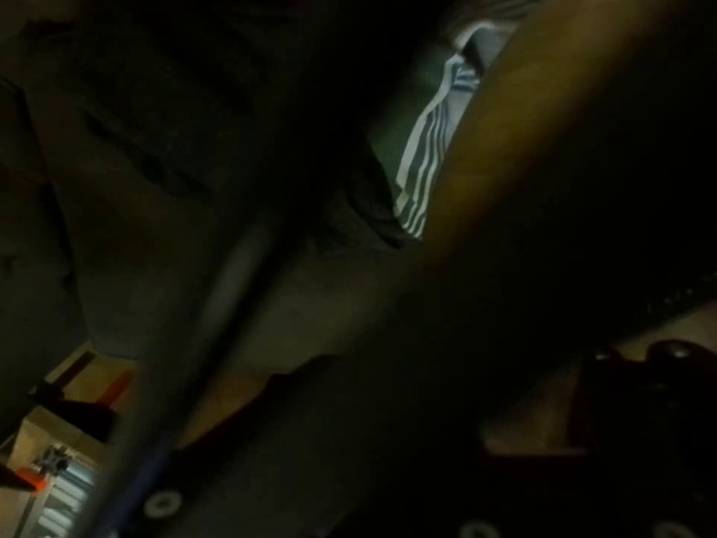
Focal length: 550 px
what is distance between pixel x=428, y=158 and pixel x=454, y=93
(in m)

0.085 meters

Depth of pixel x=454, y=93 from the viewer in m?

0.550 meters

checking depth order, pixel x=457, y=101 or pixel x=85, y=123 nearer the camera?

Pixel x=457, y=101

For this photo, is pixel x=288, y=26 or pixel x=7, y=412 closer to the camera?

Pixel x=288, y=26

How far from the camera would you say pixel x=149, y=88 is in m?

0.636 meters

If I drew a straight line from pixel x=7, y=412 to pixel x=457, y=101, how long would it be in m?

0.872 meters

